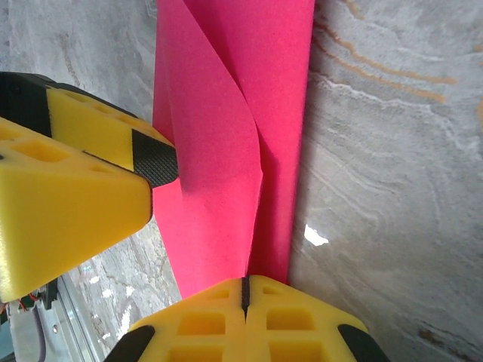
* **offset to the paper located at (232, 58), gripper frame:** 0.2 in left, 2.6 in up and 1.4 in forward
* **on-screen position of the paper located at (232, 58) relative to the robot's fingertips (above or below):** above
